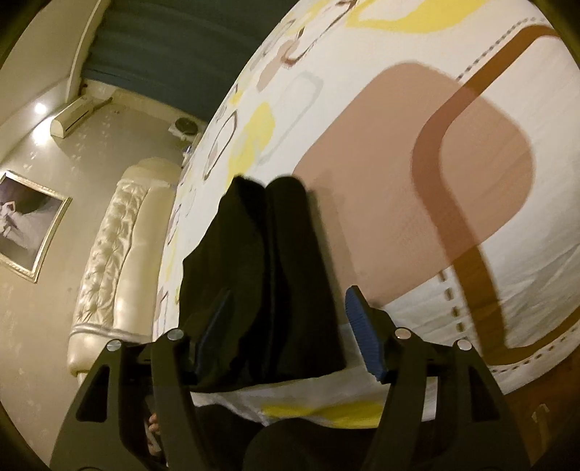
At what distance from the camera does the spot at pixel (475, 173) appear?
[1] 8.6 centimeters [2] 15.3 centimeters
[1] 8.6 centimeters

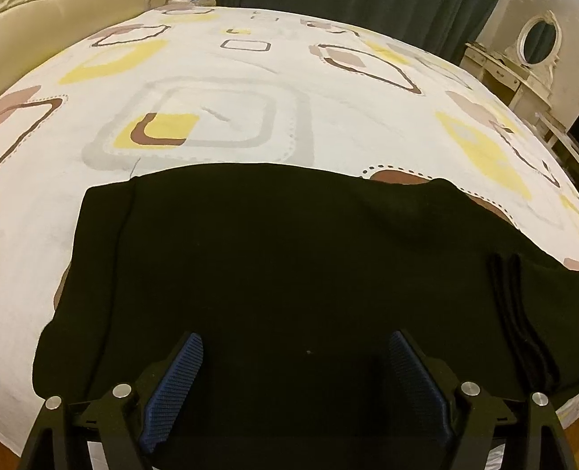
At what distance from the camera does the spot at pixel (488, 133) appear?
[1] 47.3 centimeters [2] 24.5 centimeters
[1] 47.3 centimeters

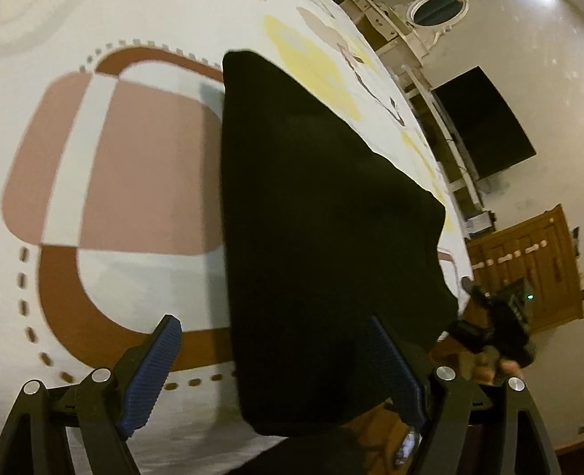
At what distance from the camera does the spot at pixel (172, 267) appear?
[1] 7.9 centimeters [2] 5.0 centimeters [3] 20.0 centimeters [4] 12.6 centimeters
[4] 12.6 centimeters

